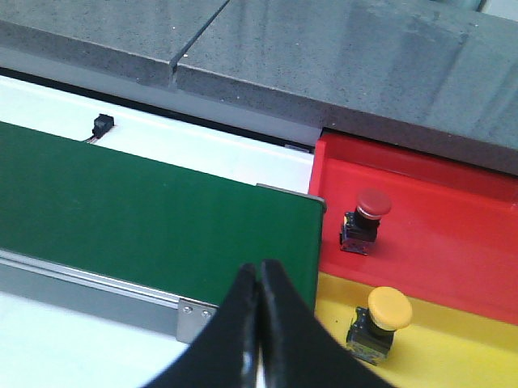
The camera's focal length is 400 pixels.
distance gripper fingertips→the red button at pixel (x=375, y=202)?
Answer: about 13.4 inches
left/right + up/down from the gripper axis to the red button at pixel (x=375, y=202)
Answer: right by 4.8 inches, down by 3.9 inches
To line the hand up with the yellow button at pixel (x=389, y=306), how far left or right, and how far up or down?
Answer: right by 4.2 inches, down by 5.7 inches
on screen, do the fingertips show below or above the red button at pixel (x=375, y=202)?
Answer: below
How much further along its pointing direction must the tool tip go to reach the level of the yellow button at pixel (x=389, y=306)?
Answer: about 7.2 inches
